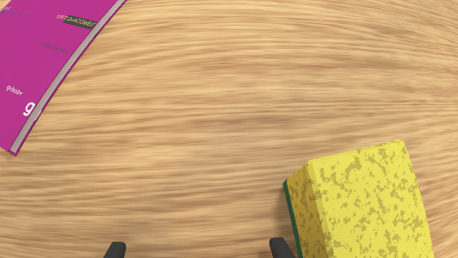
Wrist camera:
Q: In this wrist-cam shot, should you move up or down to point straight at the book at (33, 49)?
A: up
Q: What lateral correction lines the TCP up with the sponge at (365, 239)? (Unit: cm) Just the number. Use signs: + is left.
A: -7.3
Q: how far ahead of the gripper tips is the book at (33, 49) along its axis
(Unit: cm) Just the number.
A: 9.6
